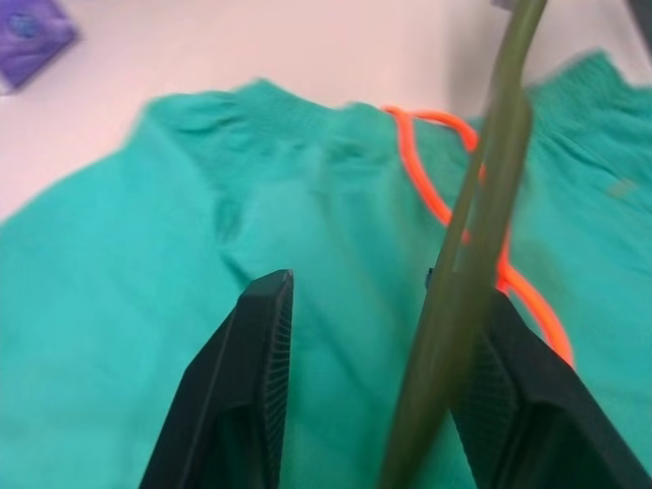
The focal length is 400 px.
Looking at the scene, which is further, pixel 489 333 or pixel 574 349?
pixel 574 349

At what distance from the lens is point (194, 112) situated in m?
0.255

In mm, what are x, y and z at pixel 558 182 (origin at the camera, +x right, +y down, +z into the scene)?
(107, -29, 183)

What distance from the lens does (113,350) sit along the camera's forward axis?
0.580 feet

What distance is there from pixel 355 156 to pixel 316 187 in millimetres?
37

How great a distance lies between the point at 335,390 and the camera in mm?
138

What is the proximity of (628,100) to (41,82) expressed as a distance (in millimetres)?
497

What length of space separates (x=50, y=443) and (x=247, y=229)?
0.378ft

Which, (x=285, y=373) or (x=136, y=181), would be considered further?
(x=136, y=181)

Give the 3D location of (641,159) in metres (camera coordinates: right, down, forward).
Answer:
(0.143, -0.039, 0.179)

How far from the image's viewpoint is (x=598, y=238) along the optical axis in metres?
0.165

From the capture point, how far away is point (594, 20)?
0.289 meters

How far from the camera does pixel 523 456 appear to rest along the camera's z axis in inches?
2.53

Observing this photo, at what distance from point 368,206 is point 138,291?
11.7cm

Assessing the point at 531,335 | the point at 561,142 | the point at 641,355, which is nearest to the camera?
the point at 531,335

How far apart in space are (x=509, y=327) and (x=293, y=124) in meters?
0.191

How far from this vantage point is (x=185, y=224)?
206 mm

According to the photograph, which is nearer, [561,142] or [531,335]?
[531,335]

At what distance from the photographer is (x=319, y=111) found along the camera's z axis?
0.230 meters

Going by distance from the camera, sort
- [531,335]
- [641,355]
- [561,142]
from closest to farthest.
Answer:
1. [531,335]
2. [641,355]
3. [561,142]

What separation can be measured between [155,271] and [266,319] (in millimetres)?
139

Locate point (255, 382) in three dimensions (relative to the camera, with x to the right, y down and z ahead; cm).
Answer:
(-1.1, 2.2, 6.4)

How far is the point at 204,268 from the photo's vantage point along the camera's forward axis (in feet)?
0.613
